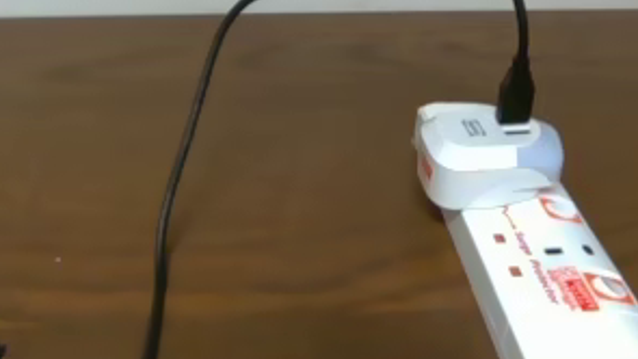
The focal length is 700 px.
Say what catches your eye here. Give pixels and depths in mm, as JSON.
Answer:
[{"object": "socket", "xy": [550, 273], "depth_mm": 314}, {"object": "white adapter", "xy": [483, 145], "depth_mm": 337}]

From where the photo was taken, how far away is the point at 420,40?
556mm

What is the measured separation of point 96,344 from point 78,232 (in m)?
0.079

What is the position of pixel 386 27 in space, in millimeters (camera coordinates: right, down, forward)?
(56, -127, 575)

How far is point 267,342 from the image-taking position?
1.024 feet

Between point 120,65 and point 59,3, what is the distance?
118mm

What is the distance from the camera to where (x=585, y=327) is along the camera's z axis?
11.36 inches

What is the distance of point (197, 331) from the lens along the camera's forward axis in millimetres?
316

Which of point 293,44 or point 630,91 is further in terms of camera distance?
point 293,44

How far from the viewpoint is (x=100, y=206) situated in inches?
15.20

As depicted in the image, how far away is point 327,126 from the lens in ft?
1.485

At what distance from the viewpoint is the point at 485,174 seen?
0.337m

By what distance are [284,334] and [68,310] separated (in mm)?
100

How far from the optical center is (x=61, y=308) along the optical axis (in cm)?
32.6

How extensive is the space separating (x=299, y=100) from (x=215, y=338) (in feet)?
0.685

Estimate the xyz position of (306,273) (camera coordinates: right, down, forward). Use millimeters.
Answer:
(-6, 45, 345)

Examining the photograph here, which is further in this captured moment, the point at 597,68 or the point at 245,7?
the point at 245,7
